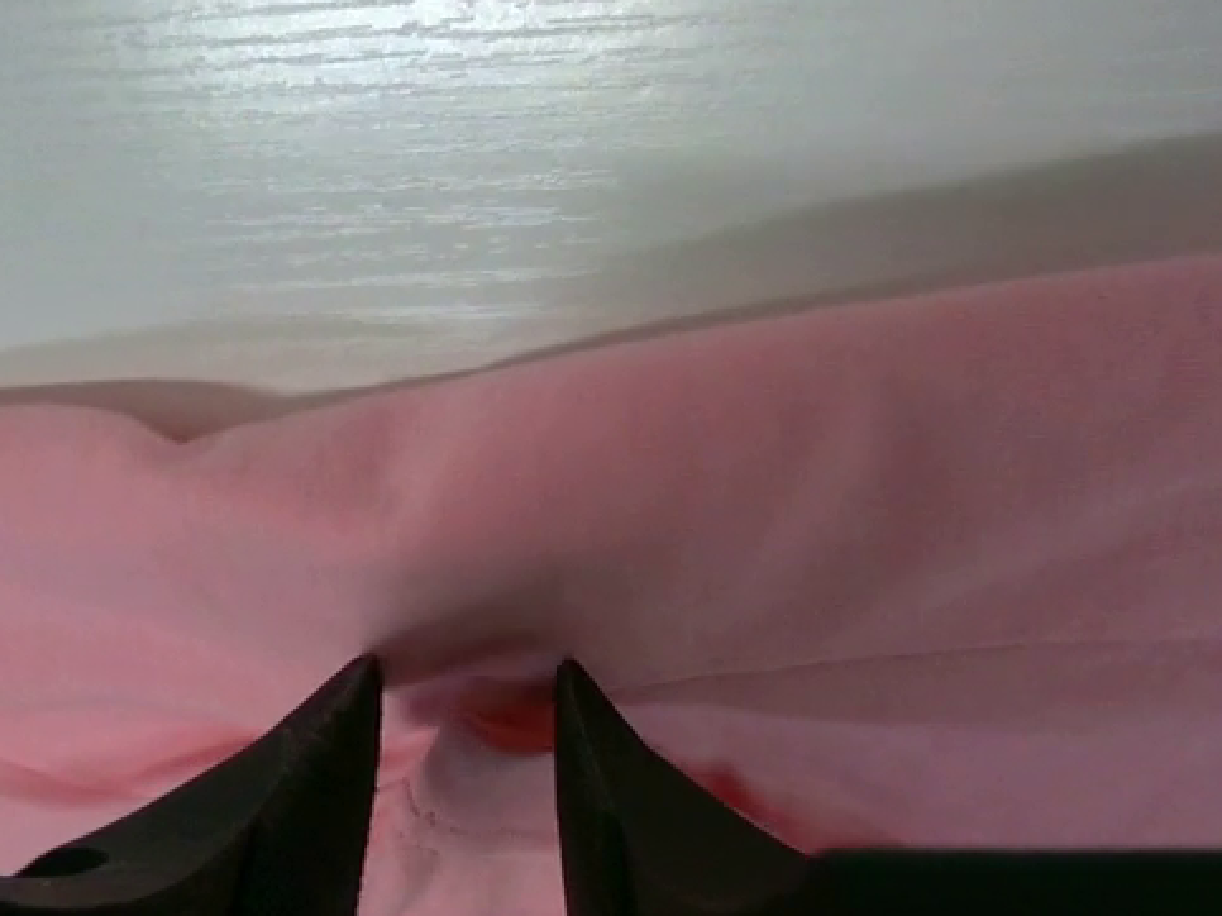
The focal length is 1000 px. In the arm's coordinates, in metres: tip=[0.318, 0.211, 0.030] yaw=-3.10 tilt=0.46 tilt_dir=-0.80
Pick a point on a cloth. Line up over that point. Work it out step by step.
Cloth: at (927, 570)
Spot straight below the gripper: (475, 666)
Offset right in the picture: about 0.060 m
Offset up in the picture: about 0.026 m
Picture right, in the arm's axes = (cos(yaw), sin(yaw)) = (cos(-3.10), sin(-3.10)) = (-0.999, -0.042)
Picture up, in the arm's axes = (-sin(yaw), cos(yaw)) = (0.042, -0.999)
Move = offset right * picture right + offset up * picture up = 0.060 * (-0.999, -0.042) + 0.026 * (0.042, -0.999) = (-0.059, -0.028) m
Goal = tip + move = (0.318, 0.211) + (-0.059, -0.028) = (0.259, 0.183) m
Length of the move = sqrt((-0.059)^2 + (-0.028)^2) = 0.065 m
Lined up to begin with (within 0.02 m)? 0.065 >= 0.02, so no
